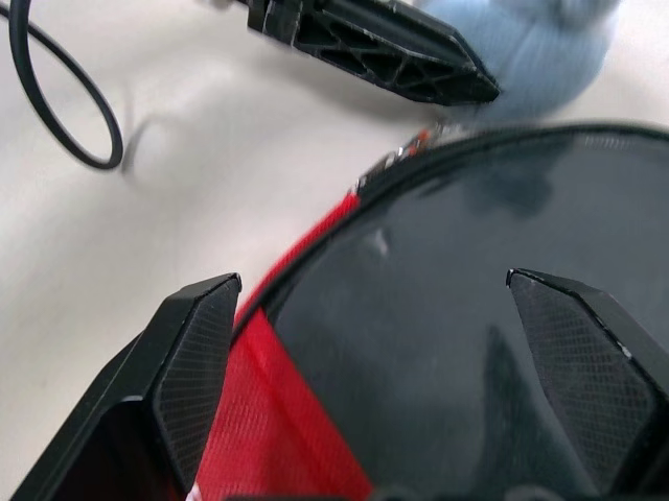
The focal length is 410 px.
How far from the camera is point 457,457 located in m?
0.11

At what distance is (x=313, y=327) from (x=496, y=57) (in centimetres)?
12.8

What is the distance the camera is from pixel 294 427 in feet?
0.37

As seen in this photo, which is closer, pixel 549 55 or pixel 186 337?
pixel 186 337

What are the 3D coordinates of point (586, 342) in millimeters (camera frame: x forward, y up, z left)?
(73, -16, -46)

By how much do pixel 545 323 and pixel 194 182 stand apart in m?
0.16

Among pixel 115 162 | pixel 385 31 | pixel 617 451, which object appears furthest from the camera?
pixel 115 162

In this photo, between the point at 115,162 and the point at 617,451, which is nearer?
the point at 617,451

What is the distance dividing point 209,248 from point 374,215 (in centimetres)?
6.8

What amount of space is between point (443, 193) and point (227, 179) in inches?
3.81

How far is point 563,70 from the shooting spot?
164 mm

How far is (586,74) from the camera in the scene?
0.548ft

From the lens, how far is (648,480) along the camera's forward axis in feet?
0.20

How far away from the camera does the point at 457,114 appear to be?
0.18 m

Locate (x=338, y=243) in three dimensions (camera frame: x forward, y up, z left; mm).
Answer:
(147, 3, -3)

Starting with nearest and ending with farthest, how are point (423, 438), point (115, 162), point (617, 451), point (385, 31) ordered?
1. point (617, 451)
2. point (423, 438)
3. point (385, 31)
4. point (115, 162)

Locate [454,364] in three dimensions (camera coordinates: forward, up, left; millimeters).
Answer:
(121, -33, -37)

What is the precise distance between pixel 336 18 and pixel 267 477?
15.2 centimetres

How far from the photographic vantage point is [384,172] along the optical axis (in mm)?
160

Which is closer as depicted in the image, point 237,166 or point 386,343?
point 386,343

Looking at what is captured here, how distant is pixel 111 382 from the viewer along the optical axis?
2.41 inches

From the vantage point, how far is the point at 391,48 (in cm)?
15.1

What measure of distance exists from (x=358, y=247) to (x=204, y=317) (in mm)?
78
